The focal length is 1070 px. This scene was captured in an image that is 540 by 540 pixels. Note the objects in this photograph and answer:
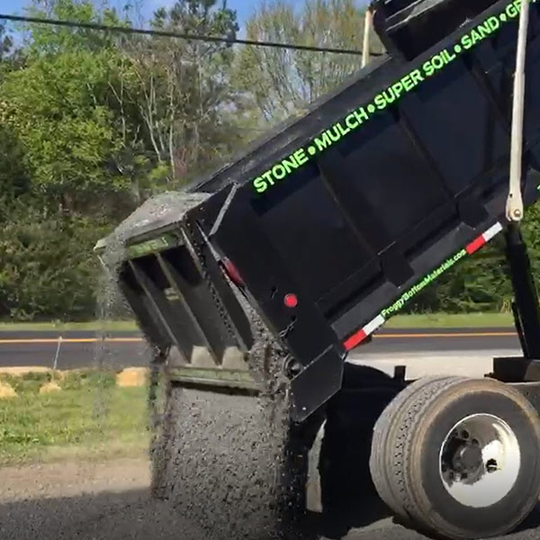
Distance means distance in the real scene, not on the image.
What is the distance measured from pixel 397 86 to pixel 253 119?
113ft

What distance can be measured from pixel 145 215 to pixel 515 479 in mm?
2644

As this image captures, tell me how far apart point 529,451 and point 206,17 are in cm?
4704

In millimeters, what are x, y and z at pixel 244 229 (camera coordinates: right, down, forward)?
(-135, -216, 5648)

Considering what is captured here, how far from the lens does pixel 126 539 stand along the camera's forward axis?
6.30m

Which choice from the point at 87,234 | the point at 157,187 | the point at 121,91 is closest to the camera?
the point at 87,234

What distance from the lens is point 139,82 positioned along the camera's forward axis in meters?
43.4

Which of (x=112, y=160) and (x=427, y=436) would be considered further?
(x=112, y=160)

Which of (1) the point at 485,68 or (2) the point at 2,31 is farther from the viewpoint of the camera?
(2) the point at 2,31

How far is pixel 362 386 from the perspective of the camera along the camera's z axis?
666 centimetres

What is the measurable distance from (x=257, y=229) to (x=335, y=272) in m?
0.57

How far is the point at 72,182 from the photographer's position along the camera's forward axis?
41375mm

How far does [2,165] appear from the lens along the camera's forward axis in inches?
1473

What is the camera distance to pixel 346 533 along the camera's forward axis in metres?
6.32

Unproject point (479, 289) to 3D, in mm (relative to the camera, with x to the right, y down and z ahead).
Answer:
(3949, 365, 20203)

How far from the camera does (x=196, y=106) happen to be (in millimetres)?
42812

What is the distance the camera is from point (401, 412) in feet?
19.9

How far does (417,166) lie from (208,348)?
165 centimetres

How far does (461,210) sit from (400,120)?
661 millimetres

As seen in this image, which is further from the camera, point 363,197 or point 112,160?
point 112,160

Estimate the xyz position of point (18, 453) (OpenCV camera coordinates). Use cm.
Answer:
(-221, 161, 941)

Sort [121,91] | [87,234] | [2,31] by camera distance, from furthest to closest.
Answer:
1. [2,31]
2. [121,91]
3. [87,234]

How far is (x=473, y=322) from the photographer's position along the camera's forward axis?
2734cm
